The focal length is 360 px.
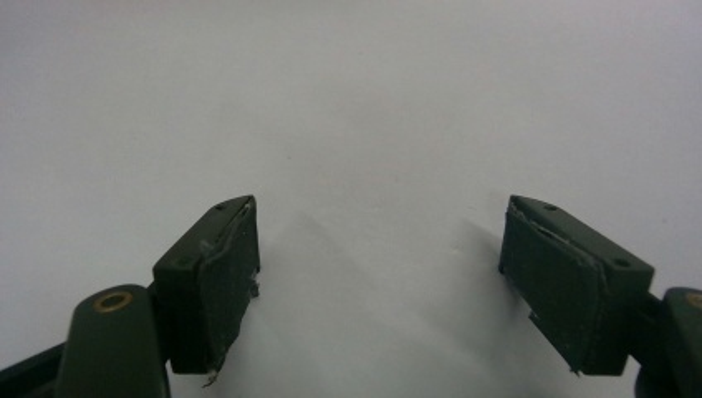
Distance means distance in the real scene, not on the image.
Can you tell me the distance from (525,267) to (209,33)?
155 mm

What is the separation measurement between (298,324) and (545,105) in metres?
0.121

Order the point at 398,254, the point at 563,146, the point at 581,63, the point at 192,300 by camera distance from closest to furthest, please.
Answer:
the point at 192,300 < the point at 398,254 < the point at 563,146 < the point at 581,63

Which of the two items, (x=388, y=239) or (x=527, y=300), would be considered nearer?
(x=527, y=300)

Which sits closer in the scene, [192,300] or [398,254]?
[192,300]

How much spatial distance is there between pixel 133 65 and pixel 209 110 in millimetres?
44

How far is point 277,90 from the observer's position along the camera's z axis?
0.141m

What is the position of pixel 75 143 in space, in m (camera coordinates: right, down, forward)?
(-0.099, -0.020, 0.128)

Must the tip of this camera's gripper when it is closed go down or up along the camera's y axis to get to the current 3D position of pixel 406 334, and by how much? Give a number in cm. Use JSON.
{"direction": "down", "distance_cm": 3.0}

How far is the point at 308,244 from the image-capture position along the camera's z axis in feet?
0.356

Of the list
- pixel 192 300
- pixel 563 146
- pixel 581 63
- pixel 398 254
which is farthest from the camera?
pixel 581 63

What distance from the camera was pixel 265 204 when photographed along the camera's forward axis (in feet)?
0.379

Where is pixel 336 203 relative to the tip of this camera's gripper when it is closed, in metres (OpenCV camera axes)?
(-0.013, -0.005, 0.003)

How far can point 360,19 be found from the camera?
0.163 metres

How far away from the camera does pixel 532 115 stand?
0.445ft

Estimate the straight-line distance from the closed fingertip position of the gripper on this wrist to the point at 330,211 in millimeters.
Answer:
15

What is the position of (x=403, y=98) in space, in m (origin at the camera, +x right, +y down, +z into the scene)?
(0.020, -0.038, 0.139)

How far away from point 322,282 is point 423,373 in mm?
36

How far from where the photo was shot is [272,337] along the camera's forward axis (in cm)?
9.5

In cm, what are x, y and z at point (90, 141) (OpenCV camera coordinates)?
(-9.4, -2.0, 12.9)

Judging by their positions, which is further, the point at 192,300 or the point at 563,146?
the point at 563,146

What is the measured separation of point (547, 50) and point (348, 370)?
0.498ft

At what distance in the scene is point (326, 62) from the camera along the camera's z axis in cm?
14.9

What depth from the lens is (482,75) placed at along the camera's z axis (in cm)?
14.6

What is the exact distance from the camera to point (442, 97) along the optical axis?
0.457 feet

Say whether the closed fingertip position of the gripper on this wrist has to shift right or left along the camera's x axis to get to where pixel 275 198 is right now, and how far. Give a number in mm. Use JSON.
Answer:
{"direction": "left", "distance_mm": 33}

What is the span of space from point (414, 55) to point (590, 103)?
71 mm
